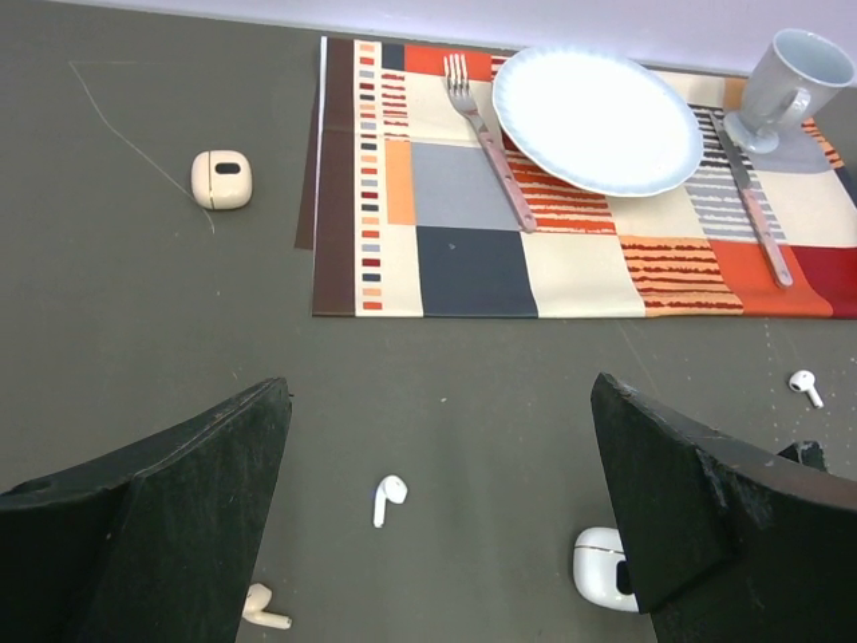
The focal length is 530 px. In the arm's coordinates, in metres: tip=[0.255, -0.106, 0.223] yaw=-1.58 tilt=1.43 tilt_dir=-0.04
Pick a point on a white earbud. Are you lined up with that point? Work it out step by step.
White earbud: at (391, 489)
Where the gripper would land if lowered straight down: (381, 526)
Gap right in the image ≈ 0.005 m
Gap up in the image ≈ 0.021 m
Image right, in the arm's axes = (cos(yaw), sin(yaw)) = (cos(-1.58), sin(-1.58)) = (-0.009, -1.000)
Image up, in the arm's axes = (-sin(yaw), cos(yaw)) = (1.000, -0.009)
Move = gap right * image right + gap up * image up = 0.005 * (-0.009, -1.000) + 0.021 * (1.000, -0.009) = (0.021, -0.005) m
Target = tip + move = (0.255, -0.106) + (0.021, -0.005) = (0.276, -0.111) m
Distance to move = sqrt(0.021^2 + (-0.005)^2) = 0.022 m
Lined up (within 0.02 m)? 0.022 >= 0.02, so no
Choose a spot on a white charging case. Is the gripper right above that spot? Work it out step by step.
White charging case: at (221, 180)
Where the gripper would land if lowered straight down: (381, 526)
Gap right in the image ≈ -0.141 m
Gap up in the image ≈ 0.245 m
Image right, in the arm's axes = (cos(yaw), sin(yaw)) = (cos(-1.58), sin(-1.58)) = (-0.009, -1.000)
Image up, in the arm's axes = (-sin(yaw), cos(yaw)) = (1.000, -0.009)
Move = gap right * image right + gap up * image up = -0.141 * (-0.009, -1.000) + 0.245 * (1.000, -0.009) = (0.246, 0.139) m
Target = tip + move = (0.255, -0.106) + (0.246, 0.139) = (0.501, 0.033) m
Distance to move = sqrt(0.246^2 + 0.139^2) = 0.283 m
Lined up (within 0.02 m)? 0.283 >= 0.02, so no
